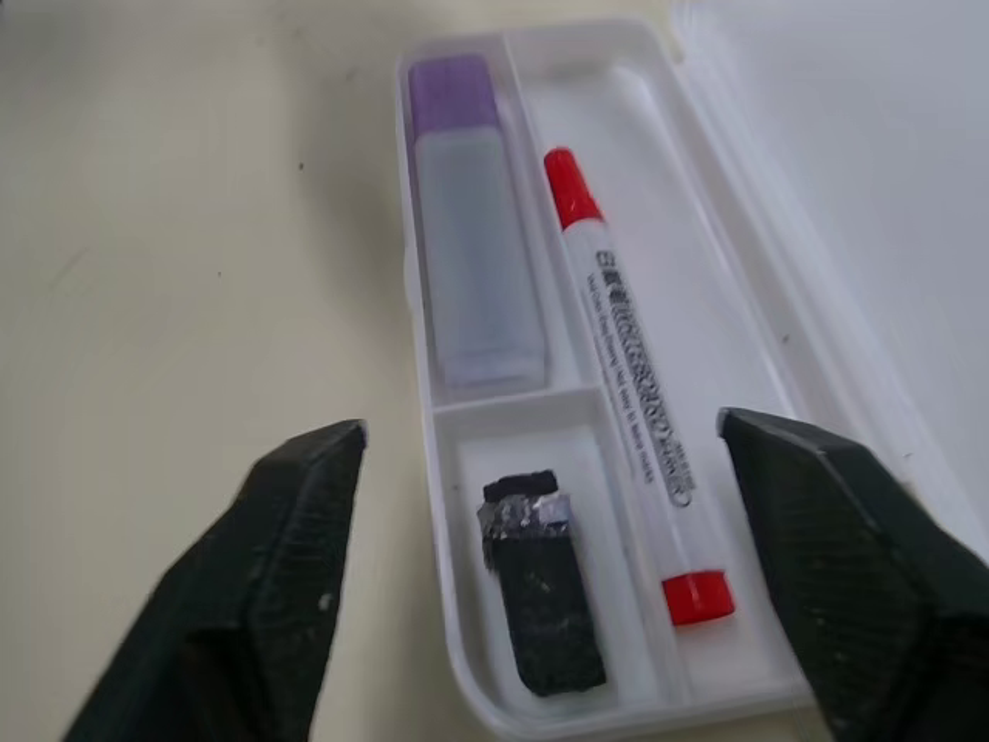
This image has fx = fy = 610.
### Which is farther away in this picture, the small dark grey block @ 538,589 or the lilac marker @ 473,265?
the lilac marker

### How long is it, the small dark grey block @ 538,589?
0.043 metres

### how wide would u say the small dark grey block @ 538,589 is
0.017 metres

